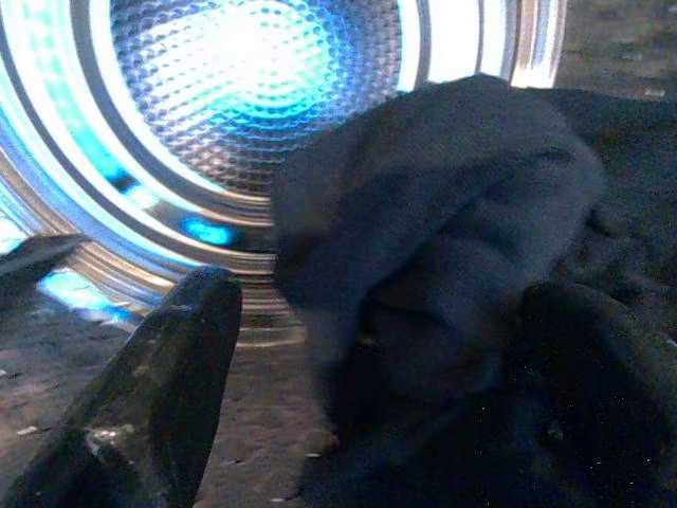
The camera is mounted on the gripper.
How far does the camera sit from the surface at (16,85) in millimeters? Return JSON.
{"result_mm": 371}
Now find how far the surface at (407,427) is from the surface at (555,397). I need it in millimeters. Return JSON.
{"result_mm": 38}
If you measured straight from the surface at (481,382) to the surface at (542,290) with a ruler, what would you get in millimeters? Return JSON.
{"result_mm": 26}
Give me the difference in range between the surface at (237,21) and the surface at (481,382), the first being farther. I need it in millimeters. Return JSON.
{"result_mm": 327}
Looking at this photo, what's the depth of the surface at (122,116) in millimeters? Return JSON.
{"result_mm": 421}
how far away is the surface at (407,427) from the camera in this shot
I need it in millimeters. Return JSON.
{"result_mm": 107}
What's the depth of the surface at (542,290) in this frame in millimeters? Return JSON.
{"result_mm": 89}
